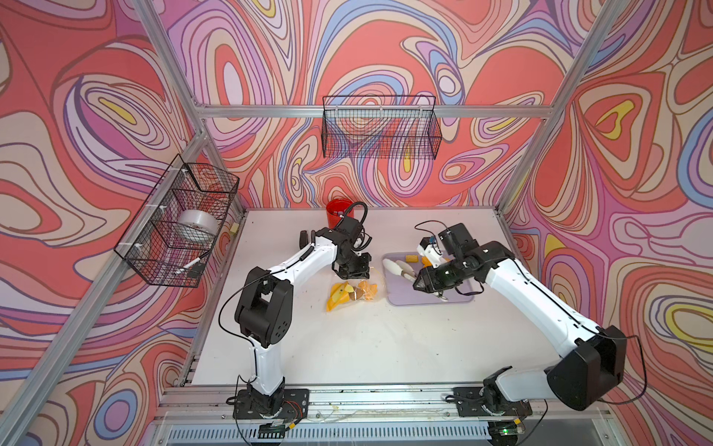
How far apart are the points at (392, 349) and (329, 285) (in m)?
0.302
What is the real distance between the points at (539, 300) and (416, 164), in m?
0.750
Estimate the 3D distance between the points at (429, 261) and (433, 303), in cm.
26.8
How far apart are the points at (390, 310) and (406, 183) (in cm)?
54.7
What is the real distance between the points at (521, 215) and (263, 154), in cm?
106.9
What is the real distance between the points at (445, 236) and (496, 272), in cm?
15.5
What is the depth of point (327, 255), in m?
0.629
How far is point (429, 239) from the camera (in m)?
0.743
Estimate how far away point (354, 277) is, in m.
0.820
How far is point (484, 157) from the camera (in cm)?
107.8
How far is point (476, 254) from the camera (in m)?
0.558
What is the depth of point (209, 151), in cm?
100.4
